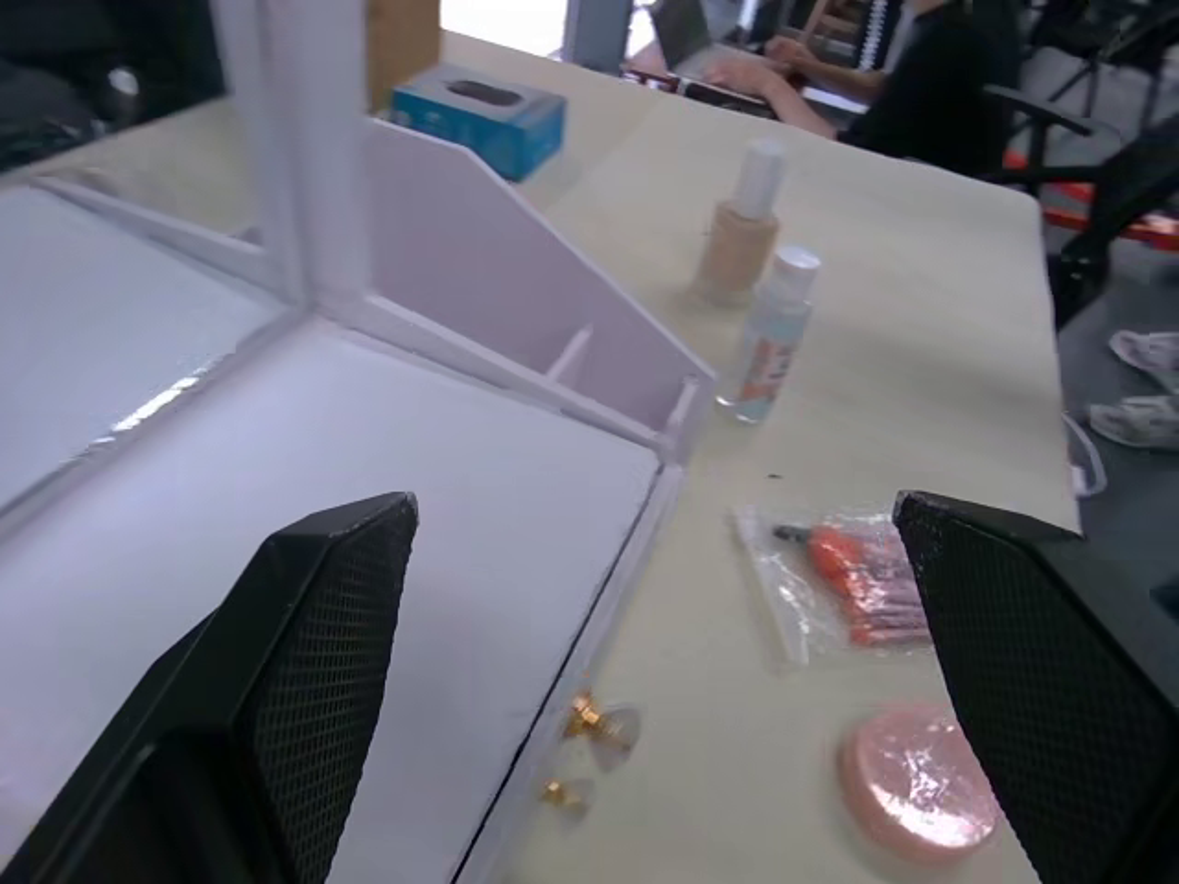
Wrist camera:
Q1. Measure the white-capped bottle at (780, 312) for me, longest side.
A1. I make the white-capped bottle at (780, 312) about 10.1 centimeters.

